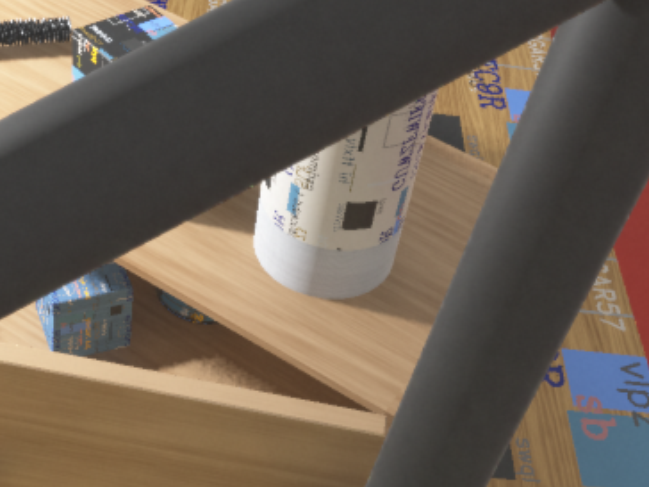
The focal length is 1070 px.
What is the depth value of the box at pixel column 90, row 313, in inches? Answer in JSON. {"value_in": 31.5}
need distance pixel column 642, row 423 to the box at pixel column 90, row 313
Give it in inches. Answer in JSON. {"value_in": 17.6}
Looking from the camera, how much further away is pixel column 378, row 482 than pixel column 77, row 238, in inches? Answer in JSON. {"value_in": 8.0}
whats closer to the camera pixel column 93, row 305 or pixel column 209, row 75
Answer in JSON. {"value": "pixel column 209, row 75"}
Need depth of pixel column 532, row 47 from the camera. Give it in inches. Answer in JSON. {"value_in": 50.3}
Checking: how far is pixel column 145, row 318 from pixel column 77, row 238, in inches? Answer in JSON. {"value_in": 23.4}
